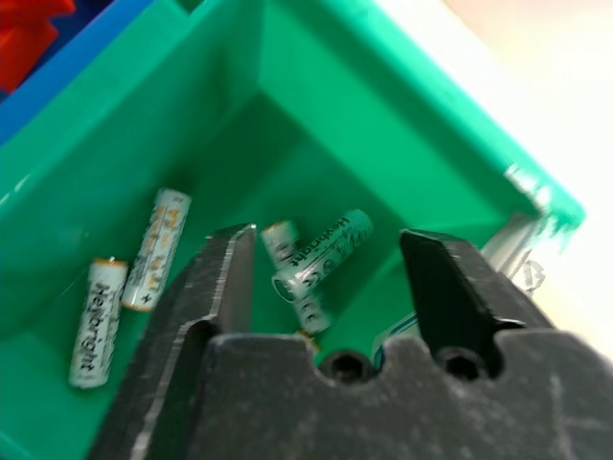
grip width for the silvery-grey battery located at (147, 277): 16 millimeters
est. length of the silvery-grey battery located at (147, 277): 61 millimeters
